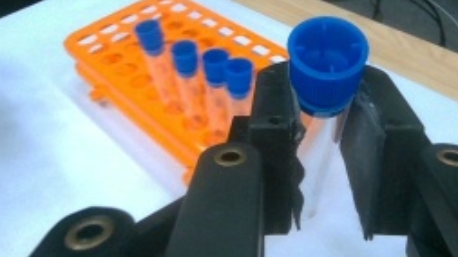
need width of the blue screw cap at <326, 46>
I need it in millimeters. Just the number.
13
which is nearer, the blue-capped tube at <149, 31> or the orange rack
blue-capped tube
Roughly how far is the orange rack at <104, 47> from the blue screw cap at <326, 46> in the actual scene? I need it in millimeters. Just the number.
322
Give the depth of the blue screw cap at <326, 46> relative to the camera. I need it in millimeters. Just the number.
74
